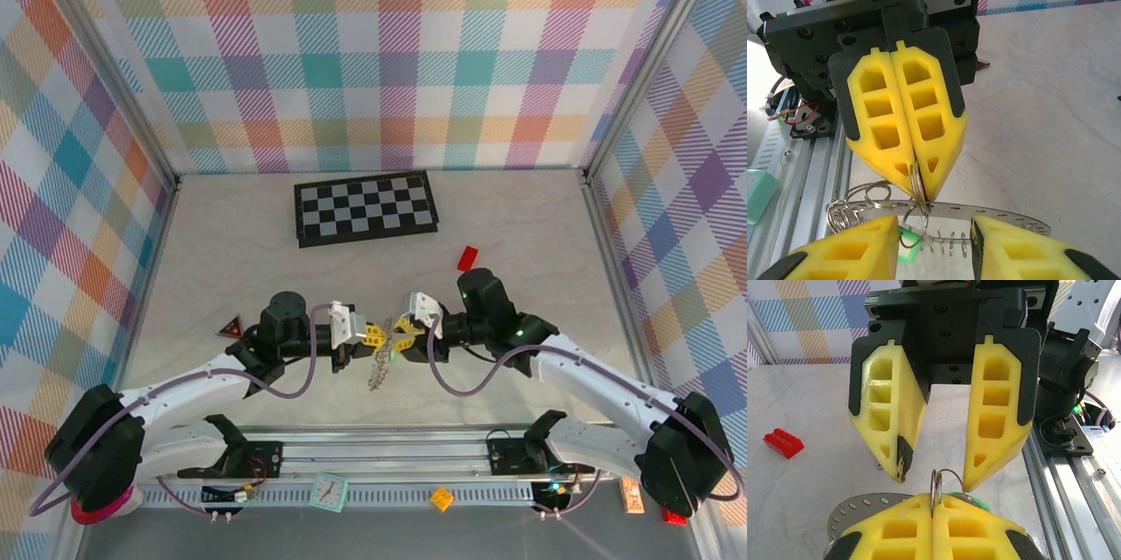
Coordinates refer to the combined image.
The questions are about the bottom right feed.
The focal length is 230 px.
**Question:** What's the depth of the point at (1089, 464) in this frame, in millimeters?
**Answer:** 323 millimeters

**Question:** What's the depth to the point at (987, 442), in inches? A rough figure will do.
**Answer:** 4 inches

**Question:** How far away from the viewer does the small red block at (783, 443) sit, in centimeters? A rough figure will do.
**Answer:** 37 centimeters

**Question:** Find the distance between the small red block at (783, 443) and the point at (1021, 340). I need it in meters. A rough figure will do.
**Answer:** 0.40 meters

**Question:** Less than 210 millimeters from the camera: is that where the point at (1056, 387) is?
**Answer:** No

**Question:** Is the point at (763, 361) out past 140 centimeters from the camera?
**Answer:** No

